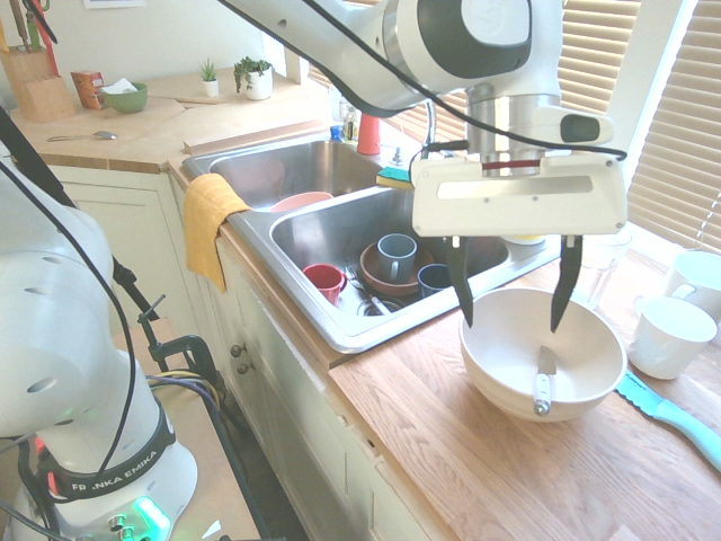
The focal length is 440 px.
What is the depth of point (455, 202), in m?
0.451
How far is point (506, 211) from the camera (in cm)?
43.2
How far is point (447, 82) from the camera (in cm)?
35.8
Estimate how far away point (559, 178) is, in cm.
40.9
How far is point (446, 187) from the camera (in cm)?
45.5
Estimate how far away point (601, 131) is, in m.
0.373
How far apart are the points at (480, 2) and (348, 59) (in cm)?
13.1
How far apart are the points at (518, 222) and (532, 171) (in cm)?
4.9
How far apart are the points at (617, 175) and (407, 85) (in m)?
0.197
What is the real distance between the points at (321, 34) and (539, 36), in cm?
18.8
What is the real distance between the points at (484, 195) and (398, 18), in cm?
17.9
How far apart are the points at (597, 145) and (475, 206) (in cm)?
11.6
